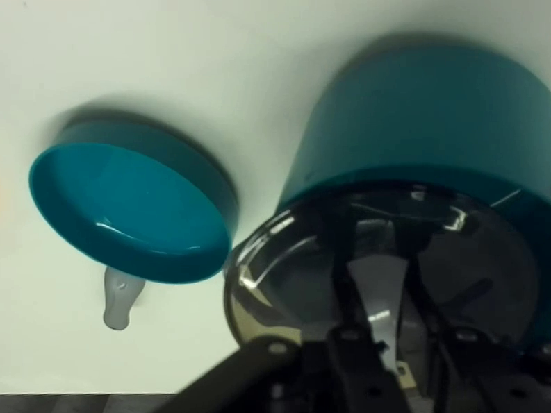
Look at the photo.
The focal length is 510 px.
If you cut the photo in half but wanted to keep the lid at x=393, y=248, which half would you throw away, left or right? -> left
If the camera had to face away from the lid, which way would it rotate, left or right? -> left
